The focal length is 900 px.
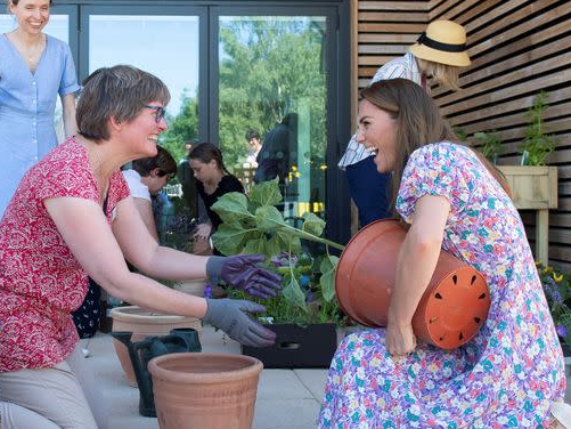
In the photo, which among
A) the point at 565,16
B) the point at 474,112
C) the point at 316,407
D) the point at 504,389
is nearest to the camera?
the point at 504,389

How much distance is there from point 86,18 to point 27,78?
2.62 meters

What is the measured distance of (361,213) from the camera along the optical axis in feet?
15.1

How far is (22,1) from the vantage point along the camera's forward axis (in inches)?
159

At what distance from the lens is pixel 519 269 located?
2.37 meters

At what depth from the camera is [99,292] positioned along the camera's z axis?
4980 millimetres

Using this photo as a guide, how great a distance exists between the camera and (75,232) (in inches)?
96.2

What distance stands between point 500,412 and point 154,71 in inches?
195

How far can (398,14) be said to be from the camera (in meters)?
6.78

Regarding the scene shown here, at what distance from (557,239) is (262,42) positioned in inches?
113

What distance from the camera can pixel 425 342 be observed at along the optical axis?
2.44 meters

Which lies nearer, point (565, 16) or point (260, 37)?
point (565, 16)

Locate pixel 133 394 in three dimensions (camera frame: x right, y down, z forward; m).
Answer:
(-0.62, 0.74, 3.67)

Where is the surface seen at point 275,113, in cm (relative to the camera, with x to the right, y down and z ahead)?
(-8, -76, 684)

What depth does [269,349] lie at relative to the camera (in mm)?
4162

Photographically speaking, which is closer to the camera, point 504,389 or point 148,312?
point 504,389

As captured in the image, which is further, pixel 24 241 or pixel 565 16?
pixel 565 16

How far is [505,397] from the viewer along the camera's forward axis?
7.52ft

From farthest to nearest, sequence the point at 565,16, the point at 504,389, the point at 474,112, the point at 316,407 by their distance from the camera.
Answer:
1. the point at 474,112
2. the point at 565,16
3. the point at 316,407
4. the point at 504,389

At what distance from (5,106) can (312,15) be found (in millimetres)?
3230

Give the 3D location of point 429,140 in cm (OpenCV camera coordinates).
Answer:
(39, -20, 248)

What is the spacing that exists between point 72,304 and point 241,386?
1.93 ft

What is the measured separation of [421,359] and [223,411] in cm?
57
